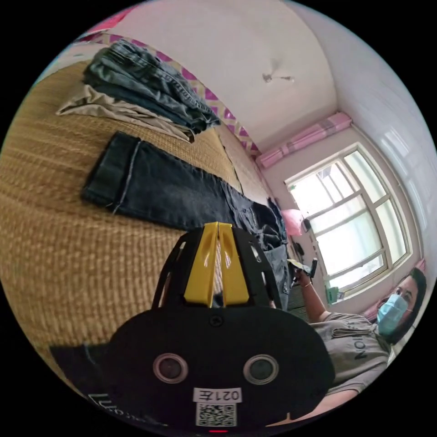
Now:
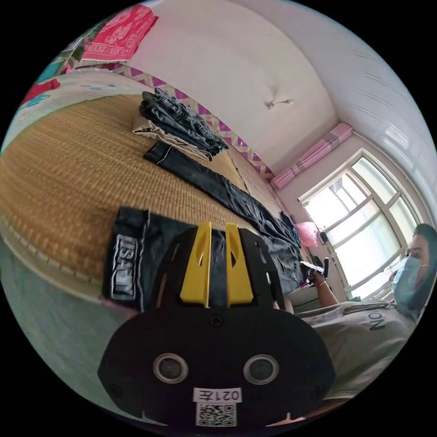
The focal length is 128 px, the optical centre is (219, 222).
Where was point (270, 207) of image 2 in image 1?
[259, 195]
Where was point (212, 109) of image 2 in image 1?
[199, 74]
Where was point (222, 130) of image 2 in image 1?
[208, 98]
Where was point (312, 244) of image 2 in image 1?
[297, 233]
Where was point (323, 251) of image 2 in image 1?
[306, 238]
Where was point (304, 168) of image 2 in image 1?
[294, 150]
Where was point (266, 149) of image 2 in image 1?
[256, 125]
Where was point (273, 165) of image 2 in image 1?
[261, 142]
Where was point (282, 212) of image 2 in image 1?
[269, 199]
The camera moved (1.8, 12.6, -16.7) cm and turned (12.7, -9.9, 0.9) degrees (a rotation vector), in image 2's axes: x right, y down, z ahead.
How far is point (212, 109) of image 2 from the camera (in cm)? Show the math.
Match in image 1: (199, 74)
Lens distortion: too large to triangulate
Depth: about 141.0 cm
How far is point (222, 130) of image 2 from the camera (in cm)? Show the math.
Match in image 1: (208, 98)
Lens distortion: too large to triangulate
Depth: about 167.2 cm
